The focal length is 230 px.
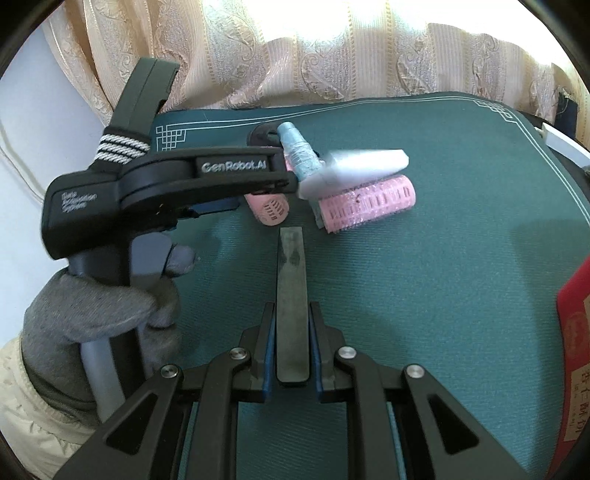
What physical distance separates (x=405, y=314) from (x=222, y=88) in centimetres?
46.3

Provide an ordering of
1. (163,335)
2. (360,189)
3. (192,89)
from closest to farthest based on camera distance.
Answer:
(163,335), (360,189), (192,89)

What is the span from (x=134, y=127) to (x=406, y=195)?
0.557 feet

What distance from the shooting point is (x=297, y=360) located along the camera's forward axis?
9.4cm

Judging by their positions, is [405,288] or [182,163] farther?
[405,288]

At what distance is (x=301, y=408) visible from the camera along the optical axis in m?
0.099

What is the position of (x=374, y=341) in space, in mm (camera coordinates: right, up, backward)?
(45, -48, -110)

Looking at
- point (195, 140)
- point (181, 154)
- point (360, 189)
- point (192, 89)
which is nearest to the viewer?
point (181, 154)

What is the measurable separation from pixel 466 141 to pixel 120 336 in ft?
1.145

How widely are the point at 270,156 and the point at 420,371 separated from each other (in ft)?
0.385

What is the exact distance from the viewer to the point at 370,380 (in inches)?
2.47

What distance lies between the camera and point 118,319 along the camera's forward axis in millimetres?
73

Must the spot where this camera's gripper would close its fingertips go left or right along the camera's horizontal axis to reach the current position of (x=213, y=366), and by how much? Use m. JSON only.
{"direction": "left", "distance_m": 0.029}

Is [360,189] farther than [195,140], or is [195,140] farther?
[195,140]

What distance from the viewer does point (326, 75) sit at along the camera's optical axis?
291 mm

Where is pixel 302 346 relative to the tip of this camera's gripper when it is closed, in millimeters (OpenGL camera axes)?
(4, -7, 32)

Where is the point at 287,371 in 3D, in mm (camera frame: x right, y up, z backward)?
(-1, -53, -90)

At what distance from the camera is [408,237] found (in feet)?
0.462

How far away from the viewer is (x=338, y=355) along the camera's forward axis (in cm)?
7.7

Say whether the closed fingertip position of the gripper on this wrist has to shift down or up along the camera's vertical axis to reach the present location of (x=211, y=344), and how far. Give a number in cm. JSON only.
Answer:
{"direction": "down", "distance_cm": 2.7}

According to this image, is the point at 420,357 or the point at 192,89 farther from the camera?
the point at 192,89

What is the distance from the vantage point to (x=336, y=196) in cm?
15.0

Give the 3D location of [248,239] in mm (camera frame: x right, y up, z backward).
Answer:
(-35, 11, -190)

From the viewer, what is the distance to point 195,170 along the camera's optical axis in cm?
8.6

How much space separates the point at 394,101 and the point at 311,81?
145mm

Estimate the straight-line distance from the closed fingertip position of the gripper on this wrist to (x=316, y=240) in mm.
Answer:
61

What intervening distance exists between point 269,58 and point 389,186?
36.0 cm
